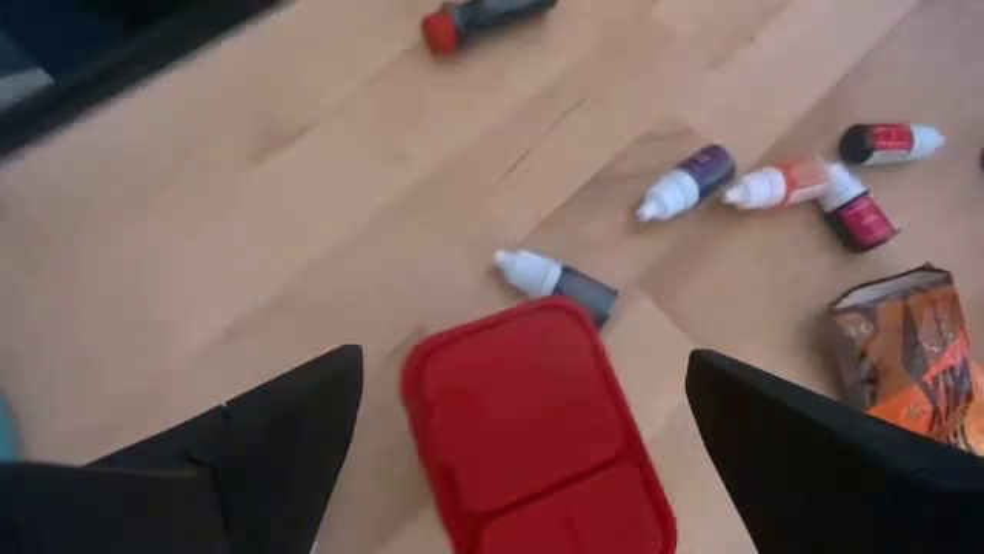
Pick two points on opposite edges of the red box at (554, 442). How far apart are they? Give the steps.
Physical size: about 4.6 cm
Endpoints: (431, 487), (632, 415)
Size in the image = sqrt((632 - 431)^2 + (487 - 415)^2) = 214 px
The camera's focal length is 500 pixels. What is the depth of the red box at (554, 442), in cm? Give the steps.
Depth = focal length * physical size / size in the image = 500 * 4.6 / 214 = 10.7 cm
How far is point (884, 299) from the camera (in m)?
0.20
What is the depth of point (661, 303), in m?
0.21
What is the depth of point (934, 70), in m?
0.27
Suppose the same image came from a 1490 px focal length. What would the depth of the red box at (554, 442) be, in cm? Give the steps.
Depth = focal length * physical size / size in the image = 1490 * 4.6 / 214 = 32.0 cm
